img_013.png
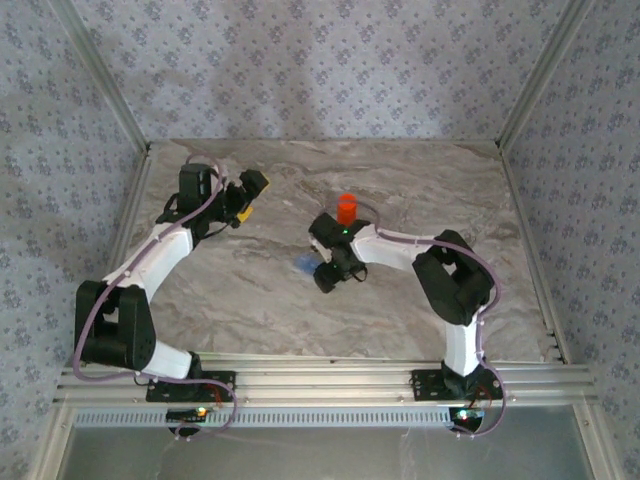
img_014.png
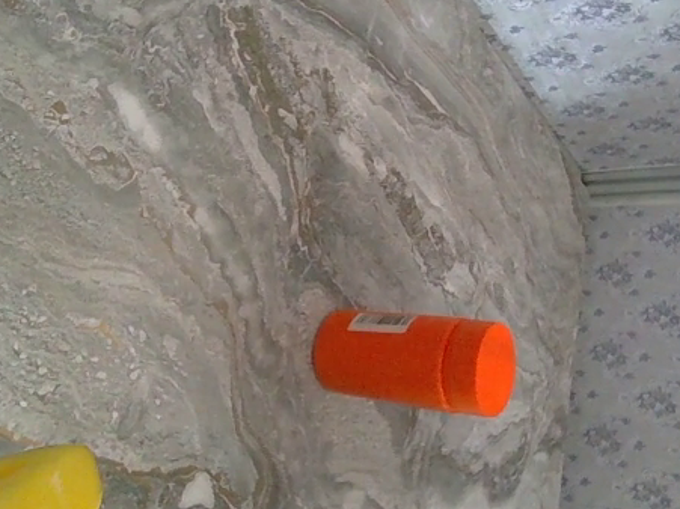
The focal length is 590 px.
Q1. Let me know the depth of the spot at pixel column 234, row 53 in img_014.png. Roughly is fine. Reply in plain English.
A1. Its depth is about 31 centimetres.

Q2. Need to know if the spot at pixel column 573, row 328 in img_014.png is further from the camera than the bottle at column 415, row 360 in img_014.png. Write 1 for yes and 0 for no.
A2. 1

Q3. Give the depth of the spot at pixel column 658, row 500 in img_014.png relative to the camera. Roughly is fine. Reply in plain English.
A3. Its depth is about 71 centimetres.

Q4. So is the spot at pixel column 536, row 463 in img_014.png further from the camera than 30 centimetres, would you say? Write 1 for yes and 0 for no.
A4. 1

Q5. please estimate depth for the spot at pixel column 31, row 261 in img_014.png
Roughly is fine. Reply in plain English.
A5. It's roughly 23 centimetres from the lens.

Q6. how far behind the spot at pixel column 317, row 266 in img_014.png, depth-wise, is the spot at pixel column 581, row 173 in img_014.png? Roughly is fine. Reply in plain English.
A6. The spot at pixel column 581, row 173 in img_014.png is 48 centimetres farther back.

